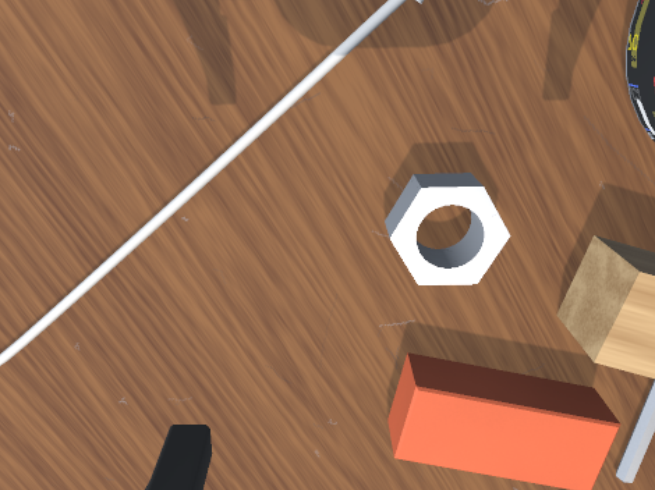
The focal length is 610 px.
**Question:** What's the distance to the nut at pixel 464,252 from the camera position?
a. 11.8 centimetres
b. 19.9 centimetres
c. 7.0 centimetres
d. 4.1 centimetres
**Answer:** b. 19.9 centimetres

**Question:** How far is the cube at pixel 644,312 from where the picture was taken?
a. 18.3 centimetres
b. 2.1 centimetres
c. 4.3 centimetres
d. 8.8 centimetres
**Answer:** a. 18.3 centimetres

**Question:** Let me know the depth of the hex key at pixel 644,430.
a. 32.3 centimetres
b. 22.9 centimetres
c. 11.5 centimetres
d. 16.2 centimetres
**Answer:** b. 22.9 centimetres

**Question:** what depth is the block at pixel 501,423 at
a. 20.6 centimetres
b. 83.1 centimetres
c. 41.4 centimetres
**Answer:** a. 20.6 centimetres

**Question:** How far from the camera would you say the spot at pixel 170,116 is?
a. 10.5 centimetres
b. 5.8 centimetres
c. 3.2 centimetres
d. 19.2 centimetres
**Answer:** d. 19.2 centimetres

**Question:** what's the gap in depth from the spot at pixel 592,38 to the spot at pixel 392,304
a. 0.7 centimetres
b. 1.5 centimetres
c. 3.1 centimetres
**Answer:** c. 3.1 centimetres

